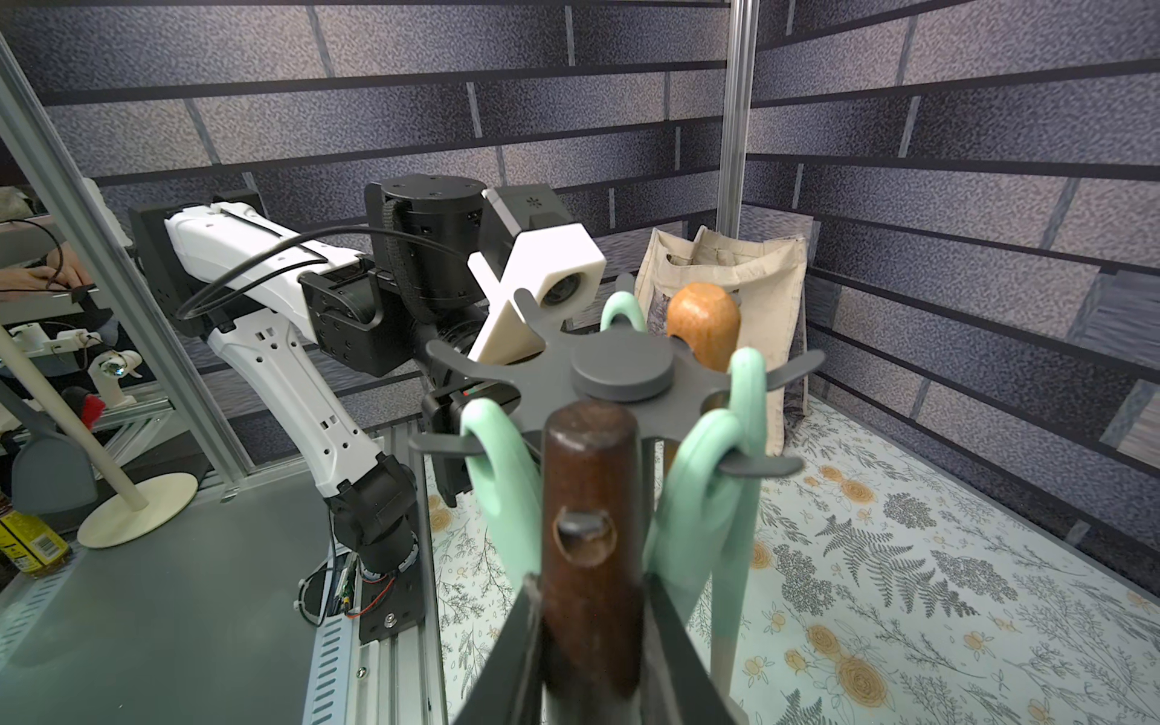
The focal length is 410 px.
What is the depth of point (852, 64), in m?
0.615
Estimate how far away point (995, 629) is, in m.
0.421
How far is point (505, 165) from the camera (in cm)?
68.7
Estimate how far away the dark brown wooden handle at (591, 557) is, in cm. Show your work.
Physical size: about 1.9 cm
Edges: (543, 557), (640, 558)
Size in pixels = sqrt((640 - 543)^2 + (558 - 557)^2) = 97 px
Depth = focal length * physical size / size in pixels = 410 * 1.9 / 97 = 8.0 cm
